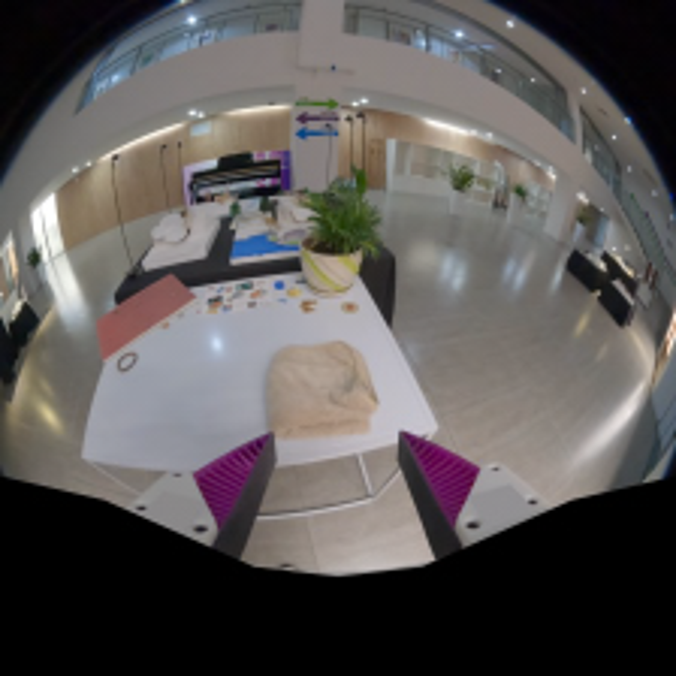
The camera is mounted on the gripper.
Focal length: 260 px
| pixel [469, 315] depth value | 2.09m |
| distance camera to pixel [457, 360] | 1.70m |
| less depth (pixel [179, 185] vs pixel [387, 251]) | pixel [387, 251] |
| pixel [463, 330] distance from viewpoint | 1.93m |
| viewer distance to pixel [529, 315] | 2.16m |
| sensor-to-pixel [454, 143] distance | 4.59m |
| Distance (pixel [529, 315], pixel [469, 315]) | 0.82m |
